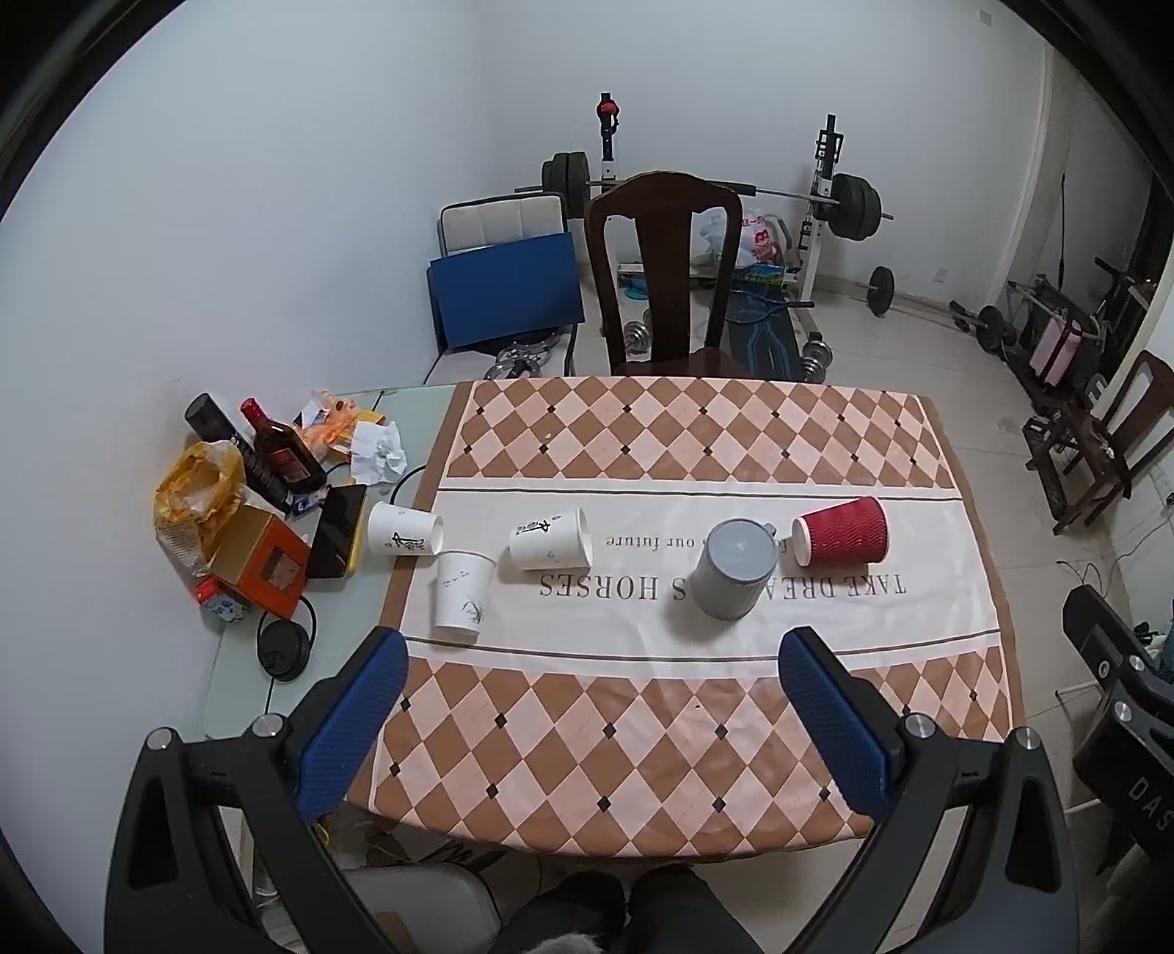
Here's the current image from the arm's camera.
Suppose the picture is mirrored left-to-right. Is the dark bottle at <275, 442> then to the left or right of the white paper cup at <556, 541>? Return JSON.
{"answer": "right"}

Suppose the lens faces south horizontally: is the red ribbed cup at <845, 534> more to the west or east of the image centre? Return JSON.
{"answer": "west"}

Suppose the orange box at <263, 558> gets nudged to the left in the picture; would it end up more centred? Return JSON.
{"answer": "no"}

If the photo were rotated 180 degrees, would the red ribbed cup at <845, 534> be to the left or right of the white paper cup at <556, 541>? Return JSON.
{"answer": "left"}

With left and right reversed by mistake, which of the grey ribbed mug or the dark bottle at <275, 442> would be picked as 'the one on the left'? Return JSON.
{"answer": "the grey ribbed mug"}

